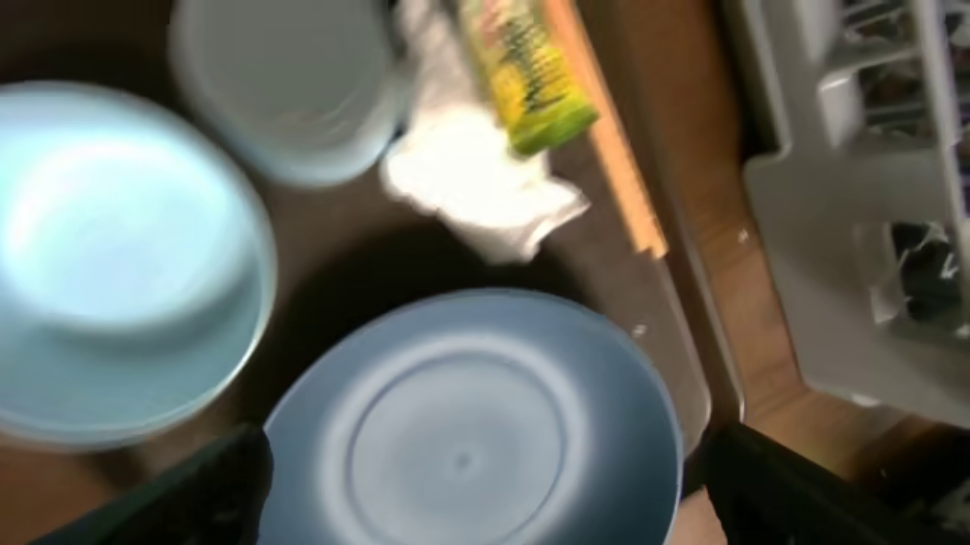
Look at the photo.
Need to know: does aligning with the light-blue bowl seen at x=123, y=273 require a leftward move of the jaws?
yes

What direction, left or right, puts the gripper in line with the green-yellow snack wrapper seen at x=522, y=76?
My answer: right.

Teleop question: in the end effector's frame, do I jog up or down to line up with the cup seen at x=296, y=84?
Go up.

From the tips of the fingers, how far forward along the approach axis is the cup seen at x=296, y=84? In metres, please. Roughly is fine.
Still 0.08 m.

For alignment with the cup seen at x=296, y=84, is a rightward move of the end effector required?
no

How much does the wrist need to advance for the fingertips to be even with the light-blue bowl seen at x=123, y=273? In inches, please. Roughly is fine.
5 in.

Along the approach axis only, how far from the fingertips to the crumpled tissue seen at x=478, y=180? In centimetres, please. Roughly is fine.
Estimated 15 cm.

